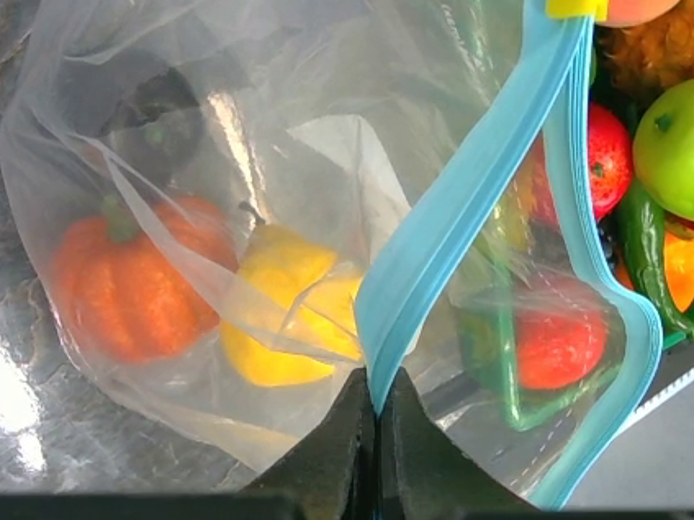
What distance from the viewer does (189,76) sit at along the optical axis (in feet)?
1.042

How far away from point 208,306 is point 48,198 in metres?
0.092

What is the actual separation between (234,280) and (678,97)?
0.256 meters

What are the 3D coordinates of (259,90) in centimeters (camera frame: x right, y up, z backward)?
(-4.4, 8.5, -33.1)

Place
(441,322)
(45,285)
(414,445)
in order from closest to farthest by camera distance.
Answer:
(414,445) < (45,285) < (441,322)

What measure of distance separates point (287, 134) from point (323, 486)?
273 mm

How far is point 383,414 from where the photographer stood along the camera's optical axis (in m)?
0.115

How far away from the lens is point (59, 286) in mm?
303

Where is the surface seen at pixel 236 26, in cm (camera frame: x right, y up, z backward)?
(-5.3, 11.3, -32.2)

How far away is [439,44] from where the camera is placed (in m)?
0.331

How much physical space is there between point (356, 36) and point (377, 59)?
1.6cm

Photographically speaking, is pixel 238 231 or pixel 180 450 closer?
pixel 238 231

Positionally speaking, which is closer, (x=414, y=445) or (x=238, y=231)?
(x=414, y=445)

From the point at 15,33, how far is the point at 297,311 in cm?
16.8

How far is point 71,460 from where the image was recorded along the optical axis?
33.4cm

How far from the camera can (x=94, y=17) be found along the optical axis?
0.297m

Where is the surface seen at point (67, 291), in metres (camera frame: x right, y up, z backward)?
(-0.127, -0.015, -0.299)

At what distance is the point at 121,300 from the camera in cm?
27.7

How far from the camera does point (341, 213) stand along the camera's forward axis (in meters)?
0.335

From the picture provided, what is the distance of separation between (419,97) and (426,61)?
1.8 centimetres

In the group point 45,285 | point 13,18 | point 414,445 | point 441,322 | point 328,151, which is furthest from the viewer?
point 441,322

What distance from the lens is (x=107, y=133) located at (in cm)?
30.6

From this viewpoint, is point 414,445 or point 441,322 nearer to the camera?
point 414,445
